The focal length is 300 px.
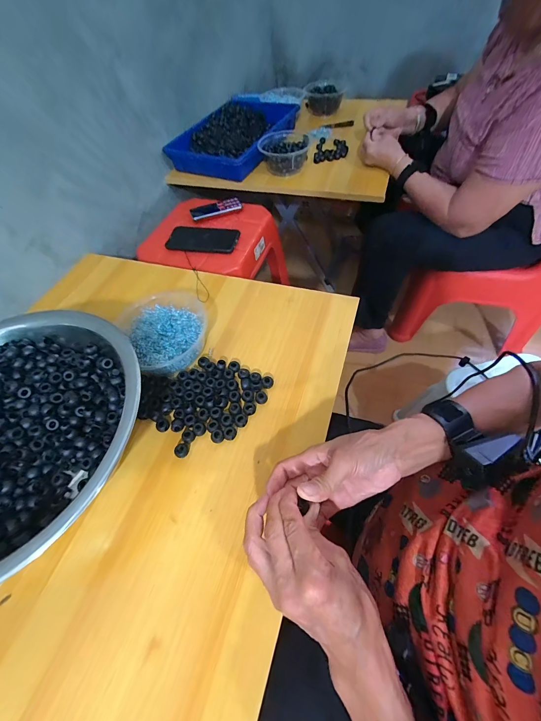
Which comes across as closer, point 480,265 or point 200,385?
point 200,385

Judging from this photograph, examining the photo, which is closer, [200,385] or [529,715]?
[529,715]

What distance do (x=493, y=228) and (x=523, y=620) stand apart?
0.69 m

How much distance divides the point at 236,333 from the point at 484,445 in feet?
1.18

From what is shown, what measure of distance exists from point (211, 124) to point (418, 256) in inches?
24.56

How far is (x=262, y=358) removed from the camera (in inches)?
18.05

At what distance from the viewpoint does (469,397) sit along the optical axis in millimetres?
346

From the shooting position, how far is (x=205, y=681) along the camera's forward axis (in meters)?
0.27

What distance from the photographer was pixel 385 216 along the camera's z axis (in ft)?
2.25

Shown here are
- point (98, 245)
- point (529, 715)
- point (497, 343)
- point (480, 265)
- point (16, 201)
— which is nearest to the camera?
point (529, 715)

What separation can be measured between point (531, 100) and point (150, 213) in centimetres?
78.2

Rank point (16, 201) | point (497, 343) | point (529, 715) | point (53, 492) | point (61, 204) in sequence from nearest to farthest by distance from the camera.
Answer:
point (529, 715) < point (53, 492) < point (16, 201) < point (61, 204) < point (497, 343)

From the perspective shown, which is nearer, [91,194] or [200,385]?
[200,385]

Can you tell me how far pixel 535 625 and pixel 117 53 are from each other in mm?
986

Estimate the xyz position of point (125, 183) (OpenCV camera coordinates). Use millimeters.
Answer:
(-331, -406, 679)

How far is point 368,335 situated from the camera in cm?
96.0

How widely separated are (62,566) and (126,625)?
4.71 inches

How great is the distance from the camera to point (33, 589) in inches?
12.92

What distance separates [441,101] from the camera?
2.148 ft

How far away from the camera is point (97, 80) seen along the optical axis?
56.2cm

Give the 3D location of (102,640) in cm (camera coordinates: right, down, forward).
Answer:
(-16.3, 27.2, 28.8)

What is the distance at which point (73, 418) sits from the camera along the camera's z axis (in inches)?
15.26

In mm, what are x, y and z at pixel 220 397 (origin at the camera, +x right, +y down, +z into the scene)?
(-68, 50, 407)
